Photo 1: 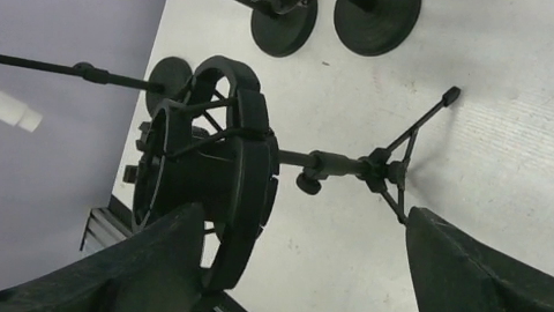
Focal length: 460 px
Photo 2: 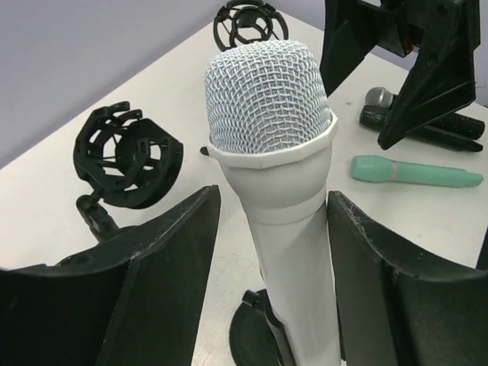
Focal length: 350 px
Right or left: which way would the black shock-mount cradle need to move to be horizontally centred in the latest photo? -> right
